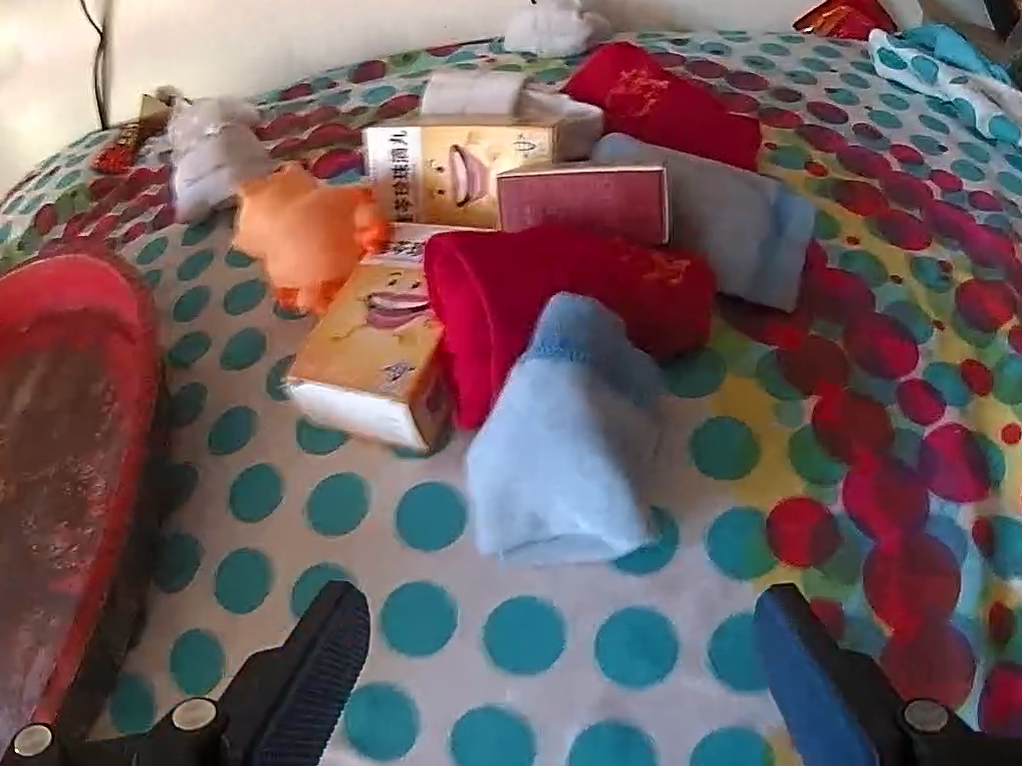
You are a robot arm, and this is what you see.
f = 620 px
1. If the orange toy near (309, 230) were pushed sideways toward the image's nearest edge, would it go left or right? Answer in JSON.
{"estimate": "left"}
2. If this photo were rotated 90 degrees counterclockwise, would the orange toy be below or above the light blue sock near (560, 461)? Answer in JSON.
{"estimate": "below"}
